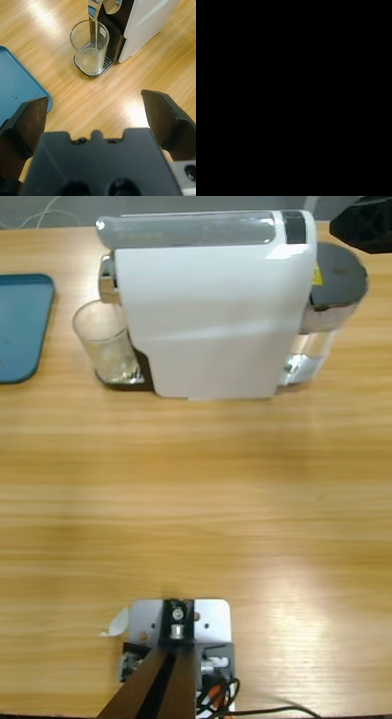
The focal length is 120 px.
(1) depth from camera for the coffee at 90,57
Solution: Around 23.6 cm
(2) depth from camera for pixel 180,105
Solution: Around 31.7 cm
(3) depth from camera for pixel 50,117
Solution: Around 28.8 cm
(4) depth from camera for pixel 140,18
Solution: Around 20.9 cm
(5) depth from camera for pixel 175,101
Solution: Around 31.9 cm
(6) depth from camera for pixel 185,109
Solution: Around 31.5 cm
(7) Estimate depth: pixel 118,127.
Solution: Around 29.2 cm
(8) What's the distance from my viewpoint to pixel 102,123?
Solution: Around 29.2 cm
